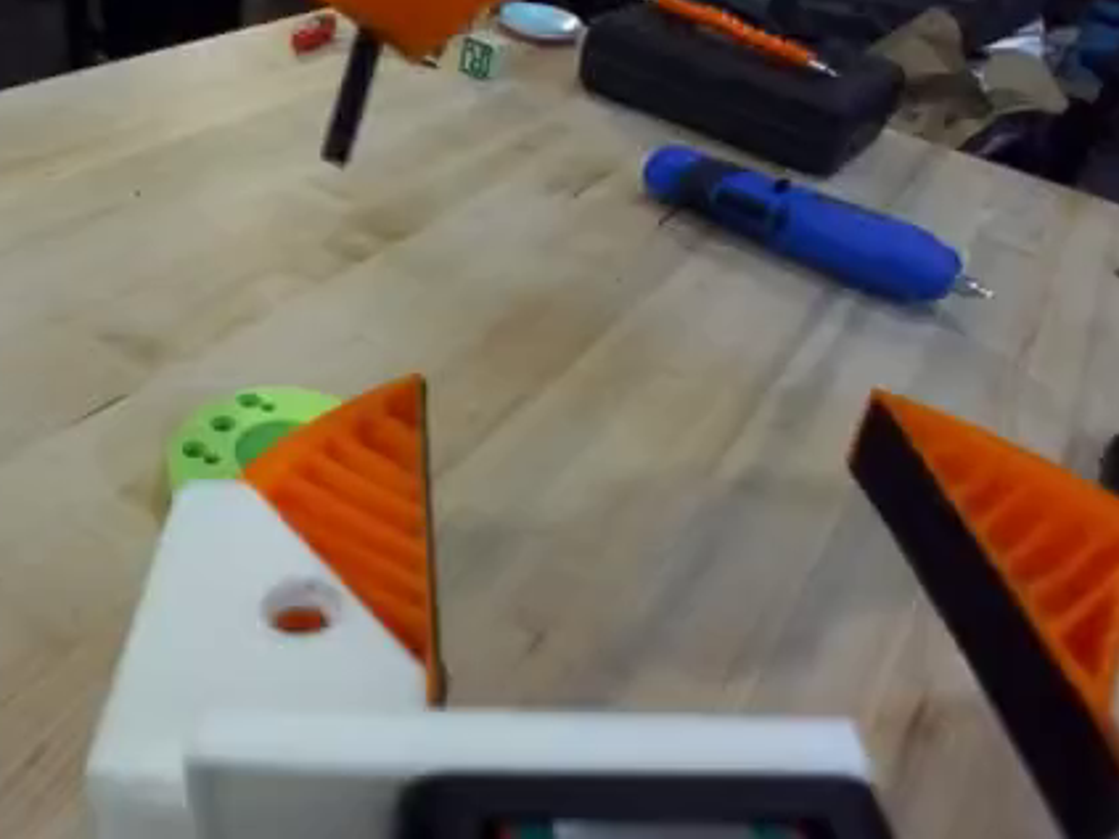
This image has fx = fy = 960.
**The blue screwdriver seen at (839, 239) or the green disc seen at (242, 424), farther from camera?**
The blue screwdriver

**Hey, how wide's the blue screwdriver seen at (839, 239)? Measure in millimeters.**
43 millimeters

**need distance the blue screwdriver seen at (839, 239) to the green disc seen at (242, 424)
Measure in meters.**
0.402 meters

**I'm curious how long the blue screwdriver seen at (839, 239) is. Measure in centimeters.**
23.9 centimeters

